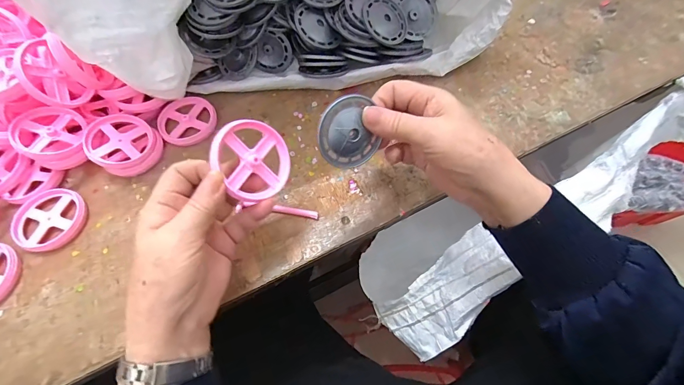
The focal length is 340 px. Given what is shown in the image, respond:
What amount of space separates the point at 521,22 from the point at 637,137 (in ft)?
0.74

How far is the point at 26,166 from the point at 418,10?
0.47m

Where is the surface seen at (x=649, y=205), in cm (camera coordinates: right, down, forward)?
(76.8, 3.1, 84.4)

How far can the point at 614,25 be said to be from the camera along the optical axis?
1.460ft

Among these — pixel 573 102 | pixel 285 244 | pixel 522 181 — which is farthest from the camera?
pixel 573 102

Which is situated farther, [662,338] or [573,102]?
[573,102]

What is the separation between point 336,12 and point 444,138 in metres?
0.23

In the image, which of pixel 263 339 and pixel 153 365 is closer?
pixel 153 365

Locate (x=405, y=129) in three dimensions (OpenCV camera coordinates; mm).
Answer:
(48, -48, 254)

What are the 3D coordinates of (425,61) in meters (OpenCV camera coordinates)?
(0.096, -0.152, 0.392)

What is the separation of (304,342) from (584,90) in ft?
1.50

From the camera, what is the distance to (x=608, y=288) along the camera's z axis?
0.23 metres

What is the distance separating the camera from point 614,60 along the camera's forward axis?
0.42m

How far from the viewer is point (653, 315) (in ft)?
0.74

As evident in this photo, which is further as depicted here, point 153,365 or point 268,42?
point 268,42

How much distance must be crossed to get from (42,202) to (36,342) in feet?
0.46

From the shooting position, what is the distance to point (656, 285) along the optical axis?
0.756ft

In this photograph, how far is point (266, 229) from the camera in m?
0.33

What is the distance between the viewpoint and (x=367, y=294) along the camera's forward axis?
1.467 feet

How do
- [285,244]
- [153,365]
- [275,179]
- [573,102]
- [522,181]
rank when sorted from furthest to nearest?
1. [573,102]
2. [285,244]
3. [275,179]
4. [522,181]
5. [153,365]

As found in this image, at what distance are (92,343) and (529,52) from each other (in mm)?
563

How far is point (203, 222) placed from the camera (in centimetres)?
24.0

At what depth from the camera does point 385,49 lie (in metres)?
0.40
